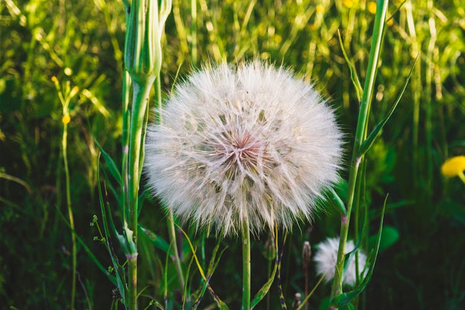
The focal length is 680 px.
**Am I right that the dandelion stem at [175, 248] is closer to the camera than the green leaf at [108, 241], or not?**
Nope

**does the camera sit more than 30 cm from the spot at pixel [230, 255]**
Yep

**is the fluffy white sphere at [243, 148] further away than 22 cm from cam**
Yep

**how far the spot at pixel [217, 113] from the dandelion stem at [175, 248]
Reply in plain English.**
I get 7.8 cm.

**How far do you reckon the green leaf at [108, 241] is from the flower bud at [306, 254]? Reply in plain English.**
Close to 11.0 cm.

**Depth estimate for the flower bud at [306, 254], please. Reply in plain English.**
It's about 35.2 cm away.

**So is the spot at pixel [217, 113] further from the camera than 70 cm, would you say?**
Nope

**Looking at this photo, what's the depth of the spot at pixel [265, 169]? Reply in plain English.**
Approximately 31.2 cm.

